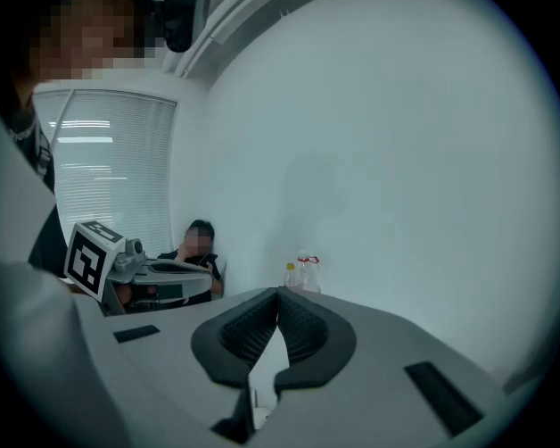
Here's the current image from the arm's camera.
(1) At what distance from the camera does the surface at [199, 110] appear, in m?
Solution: 1.009 m
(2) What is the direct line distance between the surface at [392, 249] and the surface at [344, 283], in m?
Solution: 0.179 m
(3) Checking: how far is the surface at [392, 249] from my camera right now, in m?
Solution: 0.307 m
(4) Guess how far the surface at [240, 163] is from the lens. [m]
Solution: 0.753 m
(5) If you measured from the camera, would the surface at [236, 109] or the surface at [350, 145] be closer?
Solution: the surface at [350, 145]
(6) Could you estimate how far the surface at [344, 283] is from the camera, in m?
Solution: 0.389 m
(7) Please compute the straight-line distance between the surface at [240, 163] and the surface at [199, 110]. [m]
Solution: 1.029 m
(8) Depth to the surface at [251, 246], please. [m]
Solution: 0.676 m
